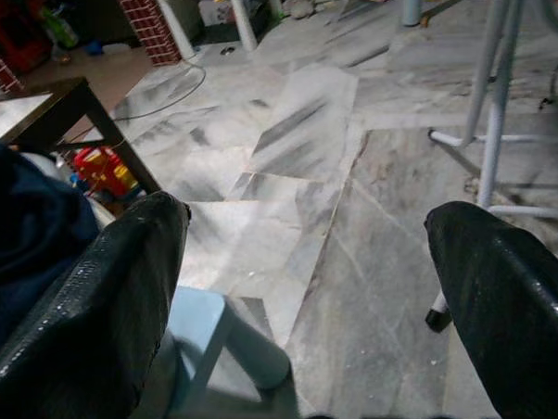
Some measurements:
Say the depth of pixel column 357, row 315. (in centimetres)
78.2
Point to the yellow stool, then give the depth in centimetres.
Not in view.
